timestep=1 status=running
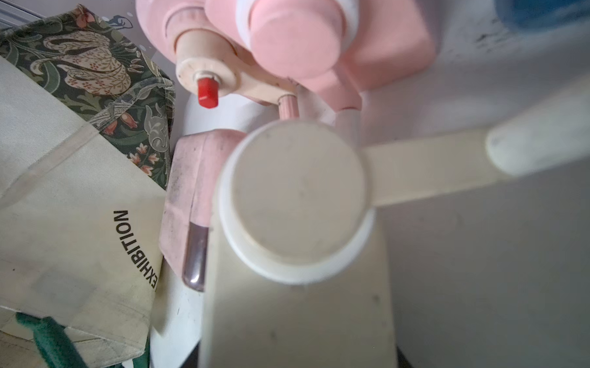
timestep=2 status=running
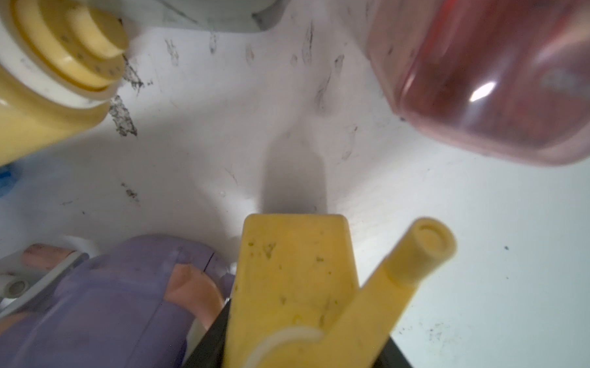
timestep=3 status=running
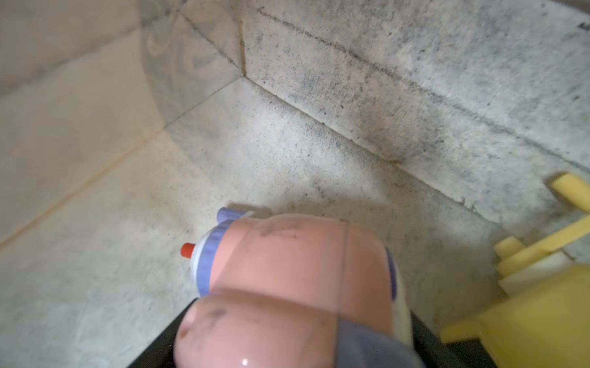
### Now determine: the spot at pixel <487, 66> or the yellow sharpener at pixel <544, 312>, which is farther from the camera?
As for the spot at pixel <487, 66> and the yellow sharpener at pixel <544, 312>, the farther away is the spot at pixel <487, 66>.

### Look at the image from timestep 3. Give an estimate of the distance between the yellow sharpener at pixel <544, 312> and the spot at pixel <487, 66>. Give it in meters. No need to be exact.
A string stretched from the yellow sharpener at pixel <544, 312> to the spot at pixel <487, 66> would measure 0.11 m.

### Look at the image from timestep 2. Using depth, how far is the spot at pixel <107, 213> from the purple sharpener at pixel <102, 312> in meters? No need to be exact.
Going straight from the spot at pixel <107, 213> to the purple sharpener at pixel <102, 312> covers 0.06 m.

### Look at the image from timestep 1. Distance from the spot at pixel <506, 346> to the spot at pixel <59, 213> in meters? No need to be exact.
The vector from the spot at pixel <59, 213> to the spot at pixel <506, 346> has a length of 0.31 m.

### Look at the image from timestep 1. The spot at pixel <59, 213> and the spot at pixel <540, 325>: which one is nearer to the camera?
Comparing how far the spot at pixel <59, 213> and the spot at pixel <540, 325> are from the camera, the nearer is the spot at pixel <540, 325>.

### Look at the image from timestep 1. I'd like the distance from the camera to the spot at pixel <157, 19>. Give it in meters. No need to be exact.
The camera is separated from the spot at pixel <157, 19> by 0.09 m.

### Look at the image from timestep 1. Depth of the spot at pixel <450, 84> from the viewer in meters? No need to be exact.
Measured from the camera, the spot at pixel <450, 84> is 0.08 m away.

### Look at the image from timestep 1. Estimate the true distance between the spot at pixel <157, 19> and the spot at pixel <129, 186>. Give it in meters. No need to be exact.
The distance of the spot at pixel <157, 19> from the spot at pixel <129, 186> is about 0.20 m.

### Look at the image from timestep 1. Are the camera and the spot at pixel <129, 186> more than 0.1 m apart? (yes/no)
Yes.

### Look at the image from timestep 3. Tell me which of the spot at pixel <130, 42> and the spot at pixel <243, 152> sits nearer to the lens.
Of the spot at pixel <130, 42> and the spot at pixel <243, 152>, nearest the camera position is the spot at pixel <130, 42>.

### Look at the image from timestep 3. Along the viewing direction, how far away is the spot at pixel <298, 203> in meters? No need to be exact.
The photo places the spot at pixel <298, 203> at a depth of 0.15 m.

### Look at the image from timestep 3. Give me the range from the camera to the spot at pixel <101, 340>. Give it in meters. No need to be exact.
Along the camera's viewing axis, the spot at pixel <101, 340> is 0.10 m out.

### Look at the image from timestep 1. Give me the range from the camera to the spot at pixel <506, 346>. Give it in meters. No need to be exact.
The depth of the spot at pixel <506, 346> is 0.07 m.

